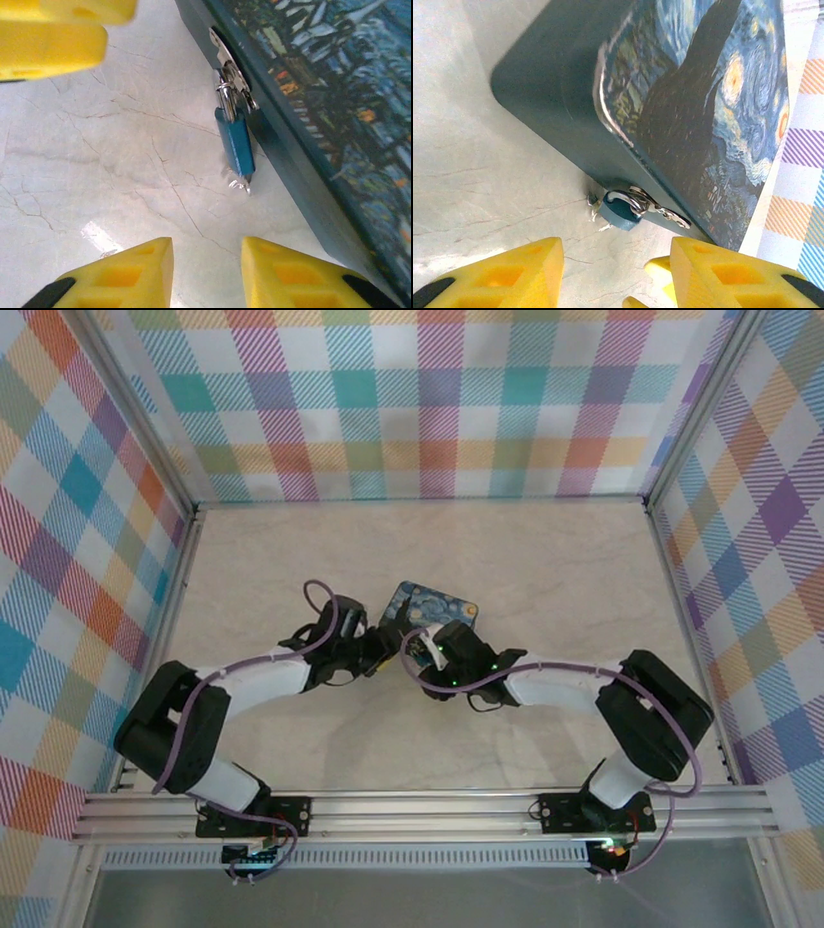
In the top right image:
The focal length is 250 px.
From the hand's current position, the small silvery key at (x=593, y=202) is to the left.
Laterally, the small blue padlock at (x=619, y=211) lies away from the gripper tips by 0.2 cm right.
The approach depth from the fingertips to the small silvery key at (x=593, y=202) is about 6.9 cm.
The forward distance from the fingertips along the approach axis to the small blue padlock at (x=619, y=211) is 4.7 cm.
